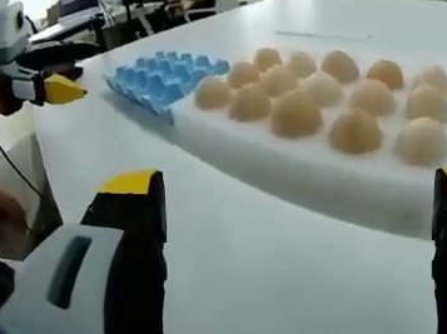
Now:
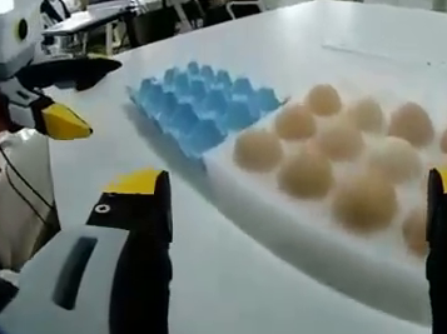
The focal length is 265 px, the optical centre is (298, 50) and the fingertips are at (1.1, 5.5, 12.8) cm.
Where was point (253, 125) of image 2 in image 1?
[210, 83]
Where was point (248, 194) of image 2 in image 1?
[206, 126]
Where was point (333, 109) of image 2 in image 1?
[278, 67]
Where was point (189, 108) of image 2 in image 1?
[158, 78]
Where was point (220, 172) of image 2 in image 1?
[184, 115]
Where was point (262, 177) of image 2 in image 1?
[217, 113]
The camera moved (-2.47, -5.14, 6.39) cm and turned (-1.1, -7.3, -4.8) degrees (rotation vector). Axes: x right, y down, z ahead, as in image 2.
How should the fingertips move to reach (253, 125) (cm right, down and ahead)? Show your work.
In image 1: (210, 83)
Lens distortion: small
With the camera's turn undone = (210, 83) rotated by (1.1, 7.3, 4.8) degrees = (244, 71)
Shift in y = 71 - 125 = -54 px
Pixels from centre = 71 - 50 = 21 px
Depth = (focal length · move down - pixels from centre · move ahead) / shift = (265 · (-5.14) - 21 · 6.39) / (-54) = (-1362.1 - 134.19) / (-54) = -1496.29 / (-54) = 27.7 cm
Right of the camera ≈ -4.9 cm
Down from the camera ≈ 8.2 cm
From the fingertips = (right, down, depth) - fingertips = (-4.9, 8.2, 27.7) - (1.1, 5.5, 12.8) = (-6.0, 2.7, 14.9) cm
Is that point where the fingertips would close? no
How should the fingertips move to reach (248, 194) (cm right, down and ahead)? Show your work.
In image 1: (206, 126)
Lens distortion: too large to triangulate
Estimated depth ≈ 18.5 cm
Right of the camera ≈ -4.0 cm
Down from the camera ≈ 11.4 cm
From the fingertips = (right, down, depth) - fingertips = (-4.0, 11.4, 18.5) - (1.1, 5.5, 12.8) = (-5.1, 5.9, 5.7) cm
Is that point where the fingertips would close? no
